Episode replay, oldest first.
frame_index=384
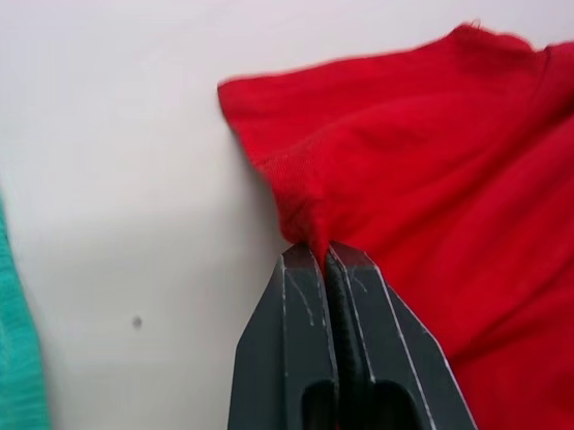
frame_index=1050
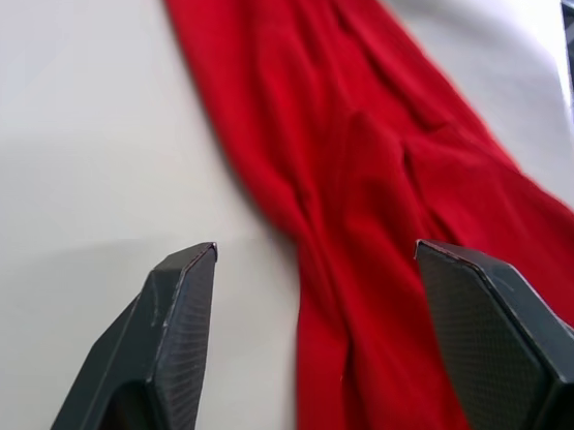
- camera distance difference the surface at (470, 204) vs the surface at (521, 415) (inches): 4.8
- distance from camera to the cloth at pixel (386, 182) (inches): 5.9
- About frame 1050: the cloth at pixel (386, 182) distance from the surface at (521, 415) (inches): 3.9
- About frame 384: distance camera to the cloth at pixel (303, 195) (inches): 3.9
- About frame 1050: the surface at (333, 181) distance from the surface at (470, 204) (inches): 2.8
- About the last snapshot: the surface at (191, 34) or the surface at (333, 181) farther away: surface at (191, 34)
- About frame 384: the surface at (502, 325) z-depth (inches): 4.0
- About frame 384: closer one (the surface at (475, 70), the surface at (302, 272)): surface at (302, 272)
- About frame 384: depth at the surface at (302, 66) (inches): 7.0
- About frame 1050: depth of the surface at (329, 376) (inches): 4.6
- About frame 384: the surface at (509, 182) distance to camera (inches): 5.0
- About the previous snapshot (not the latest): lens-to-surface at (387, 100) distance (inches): 5.7
